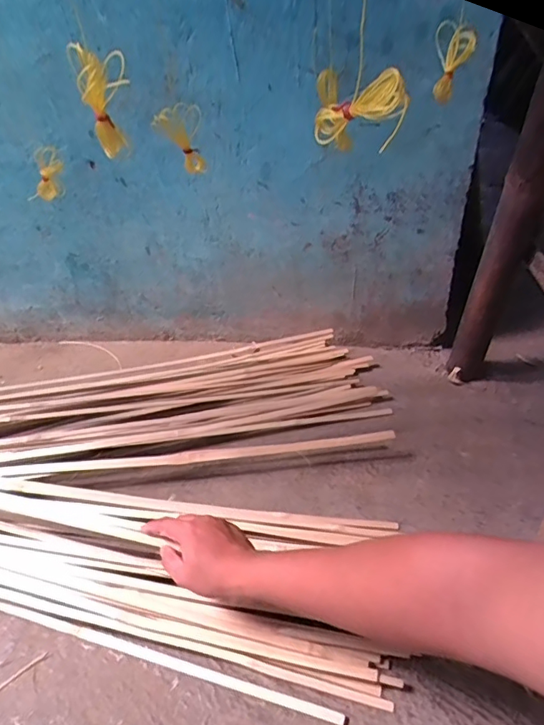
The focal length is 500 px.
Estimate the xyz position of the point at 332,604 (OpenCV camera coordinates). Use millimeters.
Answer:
(55, 219, 455)

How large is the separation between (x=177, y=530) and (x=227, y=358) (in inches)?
17.98

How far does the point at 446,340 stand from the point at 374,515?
0.42m

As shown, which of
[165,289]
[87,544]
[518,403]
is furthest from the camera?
[165,289]

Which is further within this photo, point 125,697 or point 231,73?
point 231,73

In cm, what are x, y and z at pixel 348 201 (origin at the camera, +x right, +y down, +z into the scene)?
(12.7, -26.6, 83.2)

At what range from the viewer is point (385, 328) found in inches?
39.65

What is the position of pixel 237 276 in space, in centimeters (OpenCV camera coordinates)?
(-6.7, -16.6, 97.0)

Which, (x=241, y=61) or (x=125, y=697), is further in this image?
(x=241, y=61)

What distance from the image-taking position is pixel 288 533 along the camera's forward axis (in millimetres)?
728

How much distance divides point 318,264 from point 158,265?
311 mm

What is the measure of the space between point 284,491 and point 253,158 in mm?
536

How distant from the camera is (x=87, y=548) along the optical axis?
27.87 inches

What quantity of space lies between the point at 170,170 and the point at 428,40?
429 millimetres

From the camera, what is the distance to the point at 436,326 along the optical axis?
0.99 metres

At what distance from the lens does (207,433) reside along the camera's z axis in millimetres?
861

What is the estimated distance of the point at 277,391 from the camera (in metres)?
0.93

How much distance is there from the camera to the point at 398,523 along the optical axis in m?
0.75

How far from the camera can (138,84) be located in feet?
2.48

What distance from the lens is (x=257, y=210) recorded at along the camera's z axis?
0.87m

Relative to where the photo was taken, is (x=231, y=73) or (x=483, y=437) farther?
(x=483, y=437)

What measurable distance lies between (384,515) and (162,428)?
388 mm

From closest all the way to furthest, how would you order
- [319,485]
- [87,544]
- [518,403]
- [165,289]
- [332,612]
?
[332,612]
[87,544]
[319,485]
[518,403]
[165,289]
